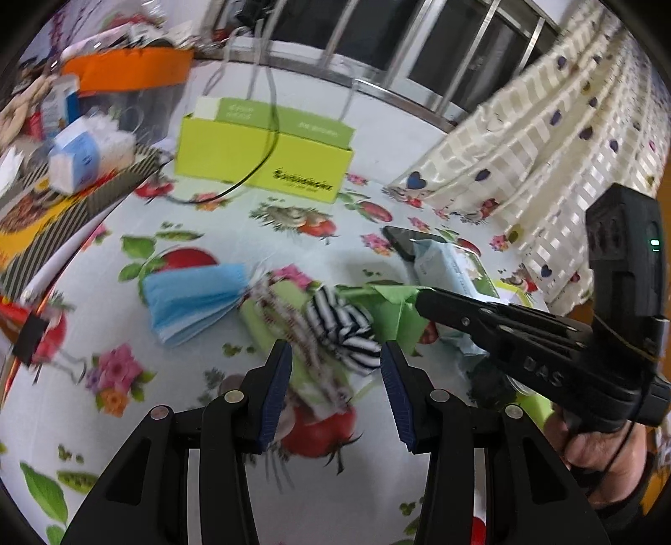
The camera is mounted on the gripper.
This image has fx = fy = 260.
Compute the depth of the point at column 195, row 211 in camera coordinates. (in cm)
27.8
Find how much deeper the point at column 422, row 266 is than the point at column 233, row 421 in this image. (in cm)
25.4
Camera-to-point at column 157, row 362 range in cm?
14.8
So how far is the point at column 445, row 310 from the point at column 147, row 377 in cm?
20.4
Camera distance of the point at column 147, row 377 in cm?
13.7
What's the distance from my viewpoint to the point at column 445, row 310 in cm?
14.7
